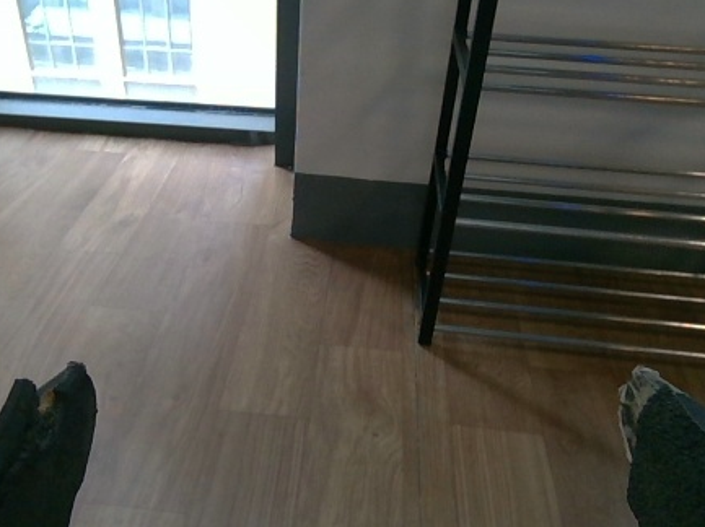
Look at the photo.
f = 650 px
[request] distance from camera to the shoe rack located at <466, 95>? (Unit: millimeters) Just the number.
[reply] 700
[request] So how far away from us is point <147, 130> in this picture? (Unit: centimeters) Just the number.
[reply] 140.6
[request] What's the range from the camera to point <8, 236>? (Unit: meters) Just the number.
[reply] 1.035
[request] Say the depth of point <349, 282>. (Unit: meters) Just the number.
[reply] 0.995
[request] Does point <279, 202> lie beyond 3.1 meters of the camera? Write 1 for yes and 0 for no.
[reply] 0
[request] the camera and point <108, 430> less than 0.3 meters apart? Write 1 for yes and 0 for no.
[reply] 0
